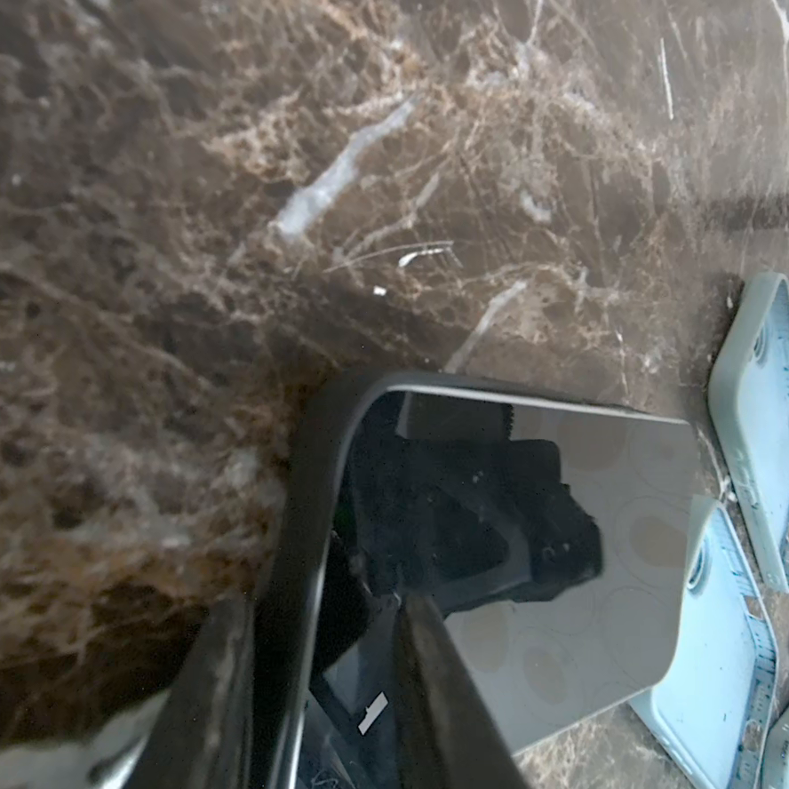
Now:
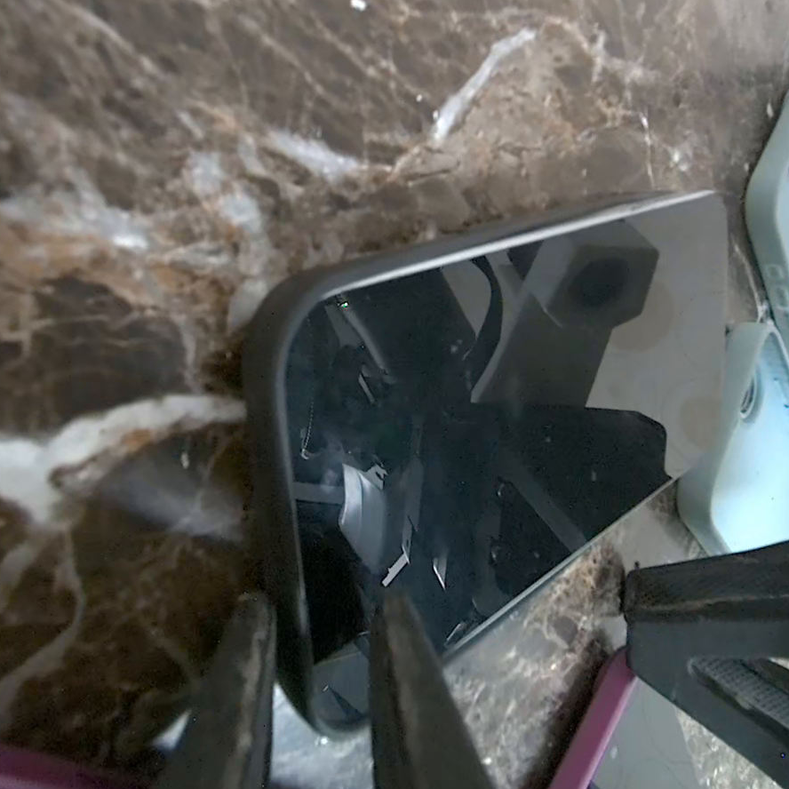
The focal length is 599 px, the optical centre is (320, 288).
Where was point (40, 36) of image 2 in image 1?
[118, 379]
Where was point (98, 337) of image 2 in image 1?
[141, 634]
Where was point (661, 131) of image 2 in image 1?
[634, 342]
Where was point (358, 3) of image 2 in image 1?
[380, 290]
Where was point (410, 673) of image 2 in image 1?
on the gripper
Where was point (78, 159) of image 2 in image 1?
[140, 478]
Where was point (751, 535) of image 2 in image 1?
[714, 711]
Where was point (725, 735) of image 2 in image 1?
out of view
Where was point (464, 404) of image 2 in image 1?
moved
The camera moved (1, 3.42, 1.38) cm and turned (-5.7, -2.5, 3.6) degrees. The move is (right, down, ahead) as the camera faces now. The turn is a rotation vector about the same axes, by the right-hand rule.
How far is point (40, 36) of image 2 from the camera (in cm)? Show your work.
In image 1: (118, 379)
Lens distortion: small, but non-square pixels can throw off triangulation
Estimated depth: about 7.4 cm
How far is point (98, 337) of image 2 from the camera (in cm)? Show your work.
In image 1: (141, 634)
Lens distortion: small, but non-square pixels can throw off triangulation
Estimated depth: about 8.0 cm
